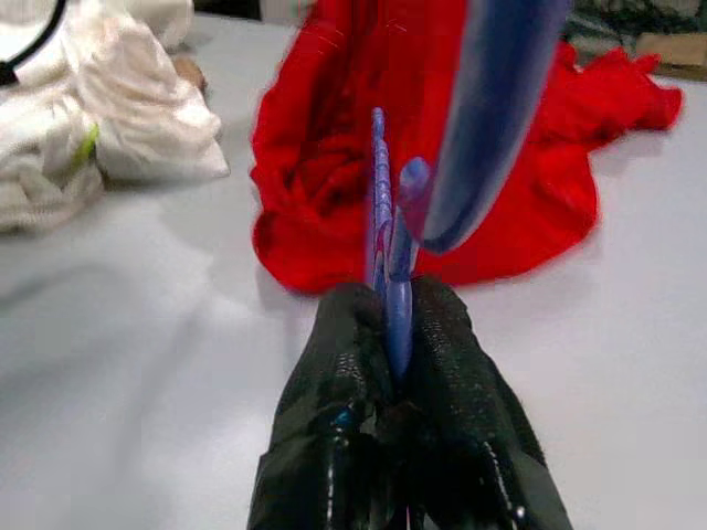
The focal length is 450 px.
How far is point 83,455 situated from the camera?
0.180 metres

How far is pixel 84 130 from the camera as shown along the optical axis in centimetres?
32.9

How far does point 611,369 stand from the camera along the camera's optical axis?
20.5cm

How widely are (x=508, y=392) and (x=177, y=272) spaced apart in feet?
0.781

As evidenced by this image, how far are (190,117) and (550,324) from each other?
0.326m

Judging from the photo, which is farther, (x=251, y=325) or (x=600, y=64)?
(x=600, y=64)

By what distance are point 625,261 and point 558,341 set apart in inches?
3.33

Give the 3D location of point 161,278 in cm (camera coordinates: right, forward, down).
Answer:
(-11.2, 26.1, 1.0)

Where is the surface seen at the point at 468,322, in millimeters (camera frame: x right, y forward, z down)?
(19, 76, 10)

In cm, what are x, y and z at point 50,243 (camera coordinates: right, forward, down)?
(-19.6, 28.7, -1.2)

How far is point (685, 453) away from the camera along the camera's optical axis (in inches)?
6.86

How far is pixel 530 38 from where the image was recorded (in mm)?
45

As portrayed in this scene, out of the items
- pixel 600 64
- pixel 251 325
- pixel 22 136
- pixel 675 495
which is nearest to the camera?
pixel 675 495

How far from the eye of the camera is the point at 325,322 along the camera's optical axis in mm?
73

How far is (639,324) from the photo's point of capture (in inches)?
8.90

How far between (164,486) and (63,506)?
0.036 m

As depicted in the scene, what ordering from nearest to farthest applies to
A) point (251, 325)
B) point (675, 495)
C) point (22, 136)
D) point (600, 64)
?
point (675, 495) < point (251, 325) < point (22, 136) < point (600, 64)

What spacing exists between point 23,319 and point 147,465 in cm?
12.3

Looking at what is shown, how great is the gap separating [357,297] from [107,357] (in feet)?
0.620

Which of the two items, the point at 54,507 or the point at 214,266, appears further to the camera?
the point at 214,266

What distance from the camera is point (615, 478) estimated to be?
0.165 m

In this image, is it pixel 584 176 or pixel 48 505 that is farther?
pixel 584 176

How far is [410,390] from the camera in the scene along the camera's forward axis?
66mm
